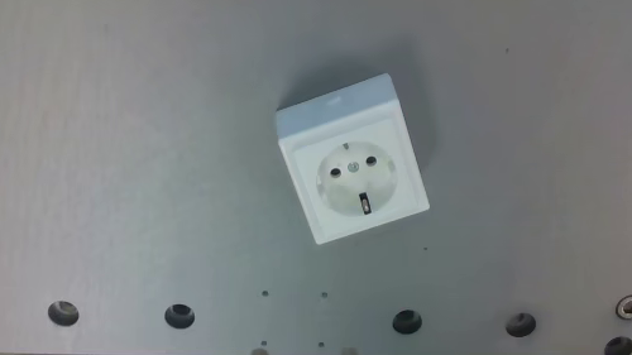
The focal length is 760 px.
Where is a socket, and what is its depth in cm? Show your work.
Pixel: (344, 139)
Edges: (329, 94), (373, 227)
Span in pixels = sqrt((373 - 329)^2 + (227 - 94)^2) = 140 px
Real span ≈ 7.3 cm
Distance from the camera = focal length * real span / span in pixels = 760 * 7.3 / 140 = 39.6 cm
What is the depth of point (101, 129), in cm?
41.2
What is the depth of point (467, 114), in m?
0.411
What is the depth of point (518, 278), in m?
0.459
